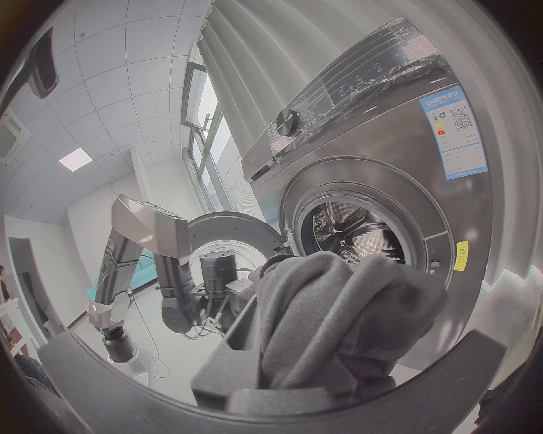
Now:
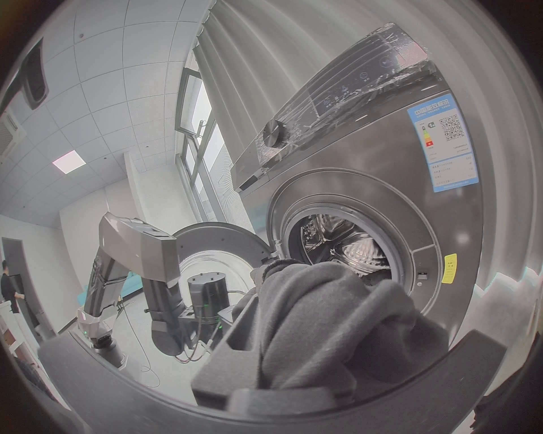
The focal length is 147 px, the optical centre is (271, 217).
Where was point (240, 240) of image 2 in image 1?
[252, 229]
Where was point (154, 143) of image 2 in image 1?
[161, 138]
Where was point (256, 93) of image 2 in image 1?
[264, 85]
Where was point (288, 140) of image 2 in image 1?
[302, 128]
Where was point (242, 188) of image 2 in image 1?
[253, 178]
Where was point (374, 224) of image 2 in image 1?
[389, 211]
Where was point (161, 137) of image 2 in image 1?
[168, 132]
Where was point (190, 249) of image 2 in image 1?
[202, 239]
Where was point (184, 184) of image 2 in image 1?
[191, 178]
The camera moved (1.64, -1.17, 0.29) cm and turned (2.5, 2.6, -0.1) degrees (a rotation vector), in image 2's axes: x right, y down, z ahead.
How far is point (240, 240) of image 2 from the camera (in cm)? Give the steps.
In image 1: (252, 229)
Lens distortion: small
Without the rotation = (252, 229) rotated by (-2.5, -2.6, 0.1) degrees = (245, 236)
Shift in x = 245 − 240 = 5 px, too small to triangulate
Estimated depth ≈ 43.5 cm
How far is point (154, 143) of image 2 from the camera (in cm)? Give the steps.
In image 1: (161, 138)
Lens distortion: too large to triangulate
Estimated depth ≈ 246.0 cm
